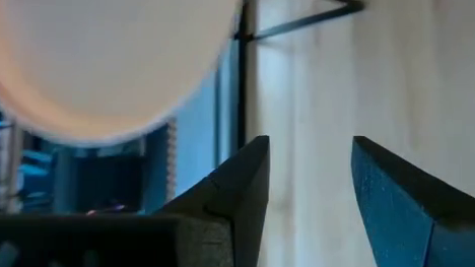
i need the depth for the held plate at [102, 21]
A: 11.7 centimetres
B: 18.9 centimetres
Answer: B: 18.9 centimetres
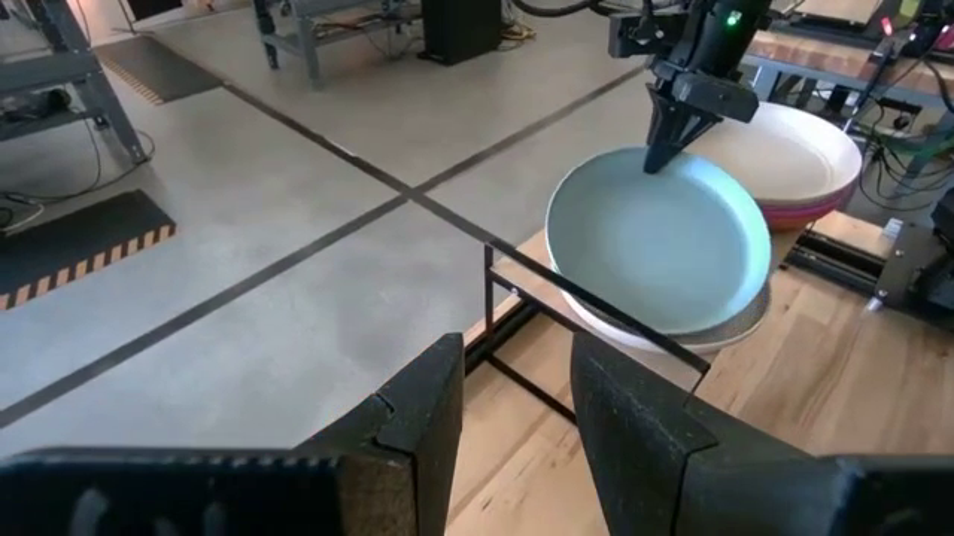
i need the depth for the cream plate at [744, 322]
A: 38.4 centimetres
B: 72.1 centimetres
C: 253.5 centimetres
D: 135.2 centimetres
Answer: A: 38.4 centimetres
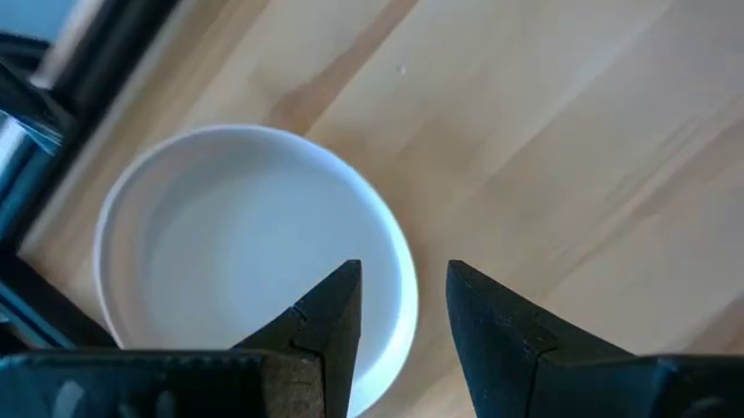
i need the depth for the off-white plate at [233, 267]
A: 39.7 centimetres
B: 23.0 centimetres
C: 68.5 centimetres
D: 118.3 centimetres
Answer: B: 23.0 centimetres
